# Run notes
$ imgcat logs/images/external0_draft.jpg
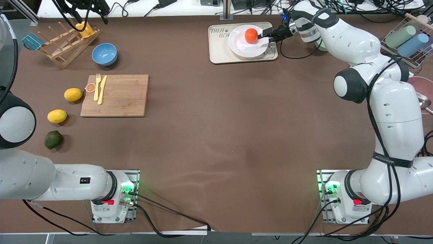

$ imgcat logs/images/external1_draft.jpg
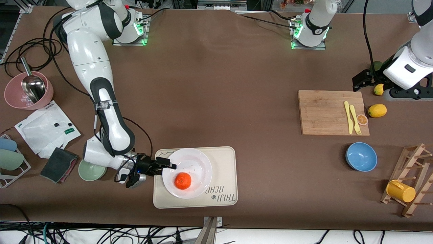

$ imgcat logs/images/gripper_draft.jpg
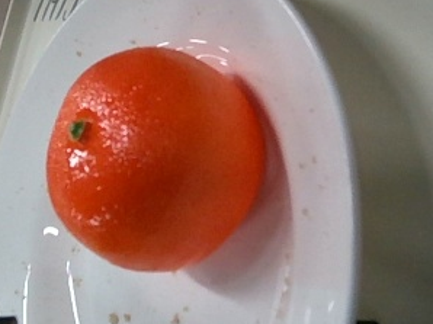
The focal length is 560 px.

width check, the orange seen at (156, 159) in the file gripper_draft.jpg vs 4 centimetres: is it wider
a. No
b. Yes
b
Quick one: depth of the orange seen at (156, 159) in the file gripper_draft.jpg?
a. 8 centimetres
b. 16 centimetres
b
